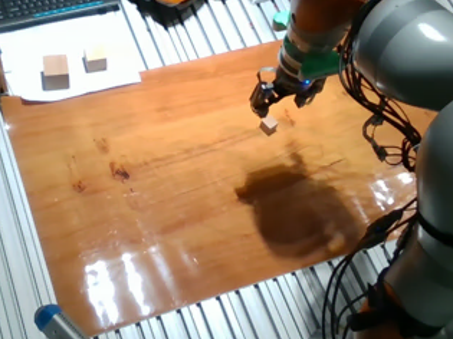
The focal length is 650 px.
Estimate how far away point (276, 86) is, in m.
1.238
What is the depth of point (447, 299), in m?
0.873
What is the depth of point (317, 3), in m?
0.983
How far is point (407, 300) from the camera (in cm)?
91.0
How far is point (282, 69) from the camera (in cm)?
120.2
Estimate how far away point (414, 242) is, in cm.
89.3
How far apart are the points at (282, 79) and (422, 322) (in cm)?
51.7
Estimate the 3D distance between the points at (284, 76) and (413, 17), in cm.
38.4
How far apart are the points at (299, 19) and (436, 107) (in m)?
0.294
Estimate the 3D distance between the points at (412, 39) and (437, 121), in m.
0.142
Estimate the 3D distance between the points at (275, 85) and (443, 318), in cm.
54.0
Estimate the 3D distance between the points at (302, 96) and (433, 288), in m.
0.561
